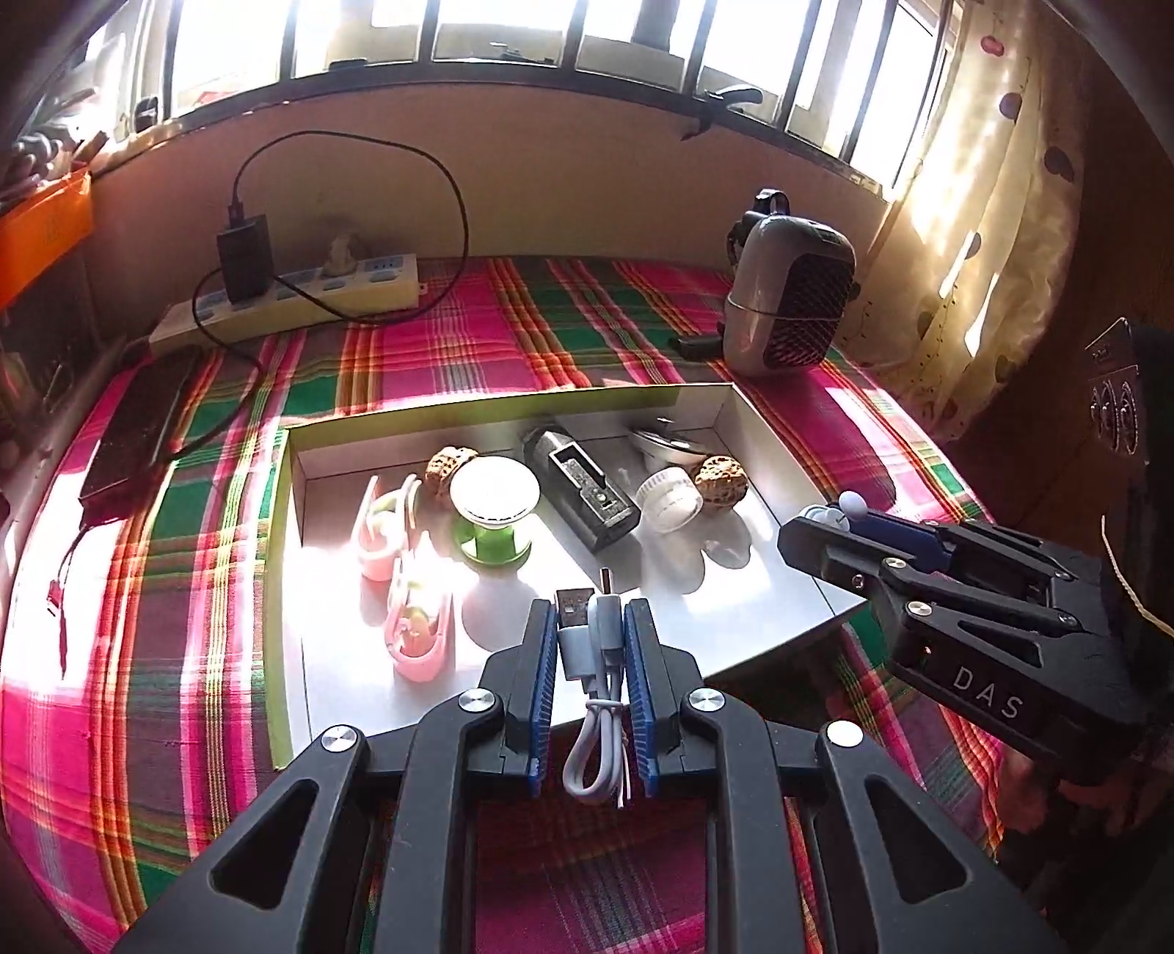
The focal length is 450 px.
### If a background remover erased everything farther away than the nearer of the power strip @ (385, 282) and the white bottle cap @ (670, 501), would the power strip @ (385, 282) survive?
no

### To place a cup beside the white bottle cap @ (670, 501) on the side away from the power strip @ (385, 282), should it go left or right of the white bottle cap @ (670, 501) in the image?
right

### Does the right half of the photo contain less or more of the power strip @ (385, 282) than the left half?
less

